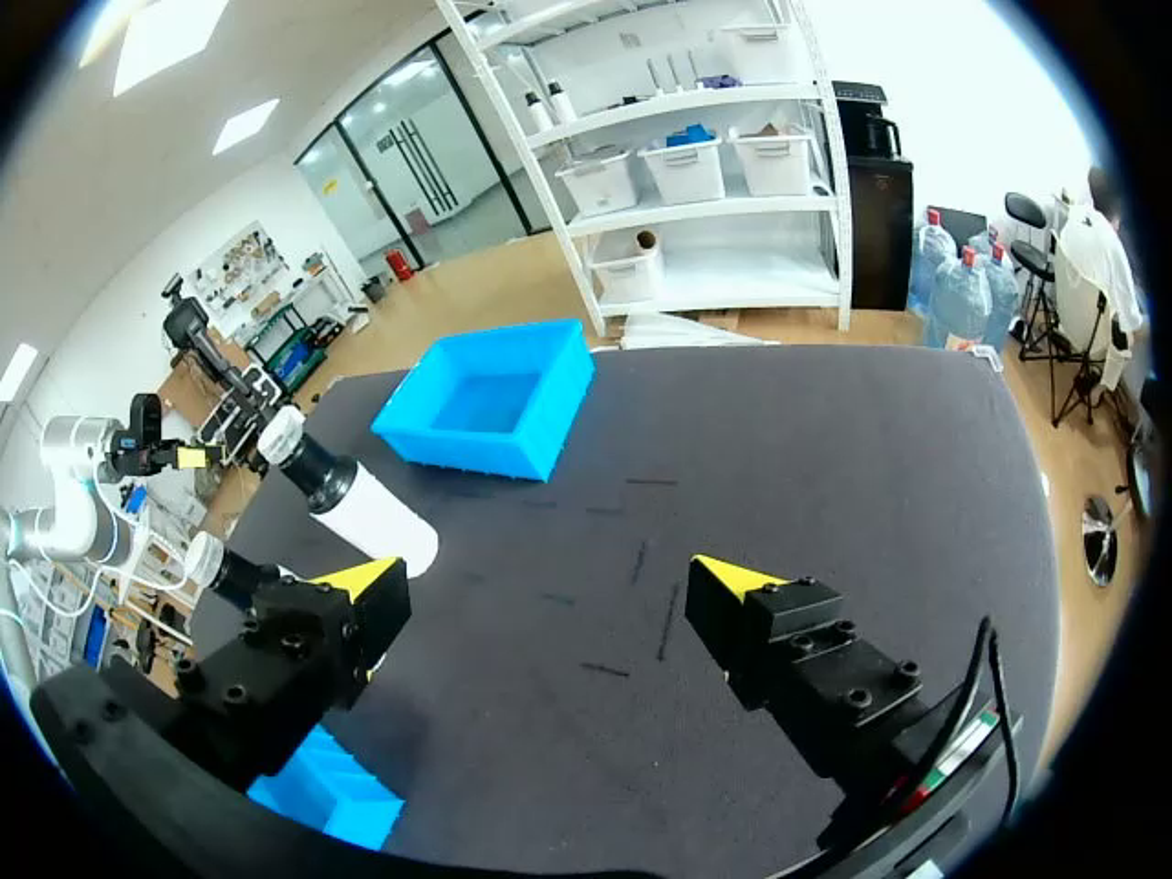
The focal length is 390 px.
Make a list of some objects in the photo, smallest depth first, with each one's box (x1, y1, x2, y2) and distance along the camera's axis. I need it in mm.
1. white bottle: [258, 407, 440, 577]; 268 mm
2. blue plastic bin: [372, 320, 593, 482]; 472 mm
3. white storage bin: [729, 128, 811, 196]; 896 mm
4. white storage bin: [639, 137, 725, 205]; 1044 mm
5. white bottle: [548, 81, 577, 125]; 1105 mm
6. white metal shelf: [568, 179, 837, 238]; 1216 mm
7. white storage bin: [555, 150, 637, 216]; 1248 mm
8. white storage bin: [590, 231, 663, 304]; 1486 mm
9. white metal shelf: [599, 249, 839, 317]; 1513 mm

